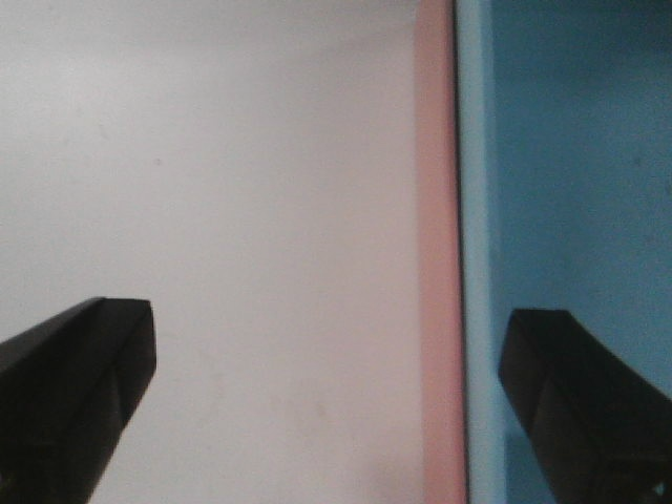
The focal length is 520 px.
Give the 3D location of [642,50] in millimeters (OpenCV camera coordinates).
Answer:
(148, -83, 243)

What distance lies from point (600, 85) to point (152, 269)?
0.229 m

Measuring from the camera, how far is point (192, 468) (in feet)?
0.866

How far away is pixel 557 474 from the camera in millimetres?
87

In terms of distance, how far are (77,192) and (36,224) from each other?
27mm

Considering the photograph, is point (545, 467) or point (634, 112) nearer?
point (545, 467)

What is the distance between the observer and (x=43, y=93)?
0.280 metres

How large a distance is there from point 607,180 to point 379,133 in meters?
0.106

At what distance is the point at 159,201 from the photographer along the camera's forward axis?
0.257 m

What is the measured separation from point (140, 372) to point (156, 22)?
8.97 inches

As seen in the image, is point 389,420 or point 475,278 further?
point 389,420

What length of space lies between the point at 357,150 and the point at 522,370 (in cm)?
17.0

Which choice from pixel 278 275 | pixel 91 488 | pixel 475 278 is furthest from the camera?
pixel 278 275

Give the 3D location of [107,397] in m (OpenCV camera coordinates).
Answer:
(-0.037, 0.029, 0.090)

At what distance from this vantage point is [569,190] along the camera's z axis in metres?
0.235

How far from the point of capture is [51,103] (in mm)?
278

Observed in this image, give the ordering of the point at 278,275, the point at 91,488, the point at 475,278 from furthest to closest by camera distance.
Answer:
the point at 278,275, the point at 475,278, the point at 91,488

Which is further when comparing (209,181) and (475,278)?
(209,181)

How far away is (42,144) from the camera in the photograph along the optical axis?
0.899ft

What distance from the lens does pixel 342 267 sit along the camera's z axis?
0.254m

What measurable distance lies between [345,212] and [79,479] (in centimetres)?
18.7

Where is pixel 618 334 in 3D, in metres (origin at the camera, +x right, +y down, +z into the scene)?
(0.129, 0.046, 0.230)

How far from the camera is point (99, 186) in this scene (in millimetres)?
263
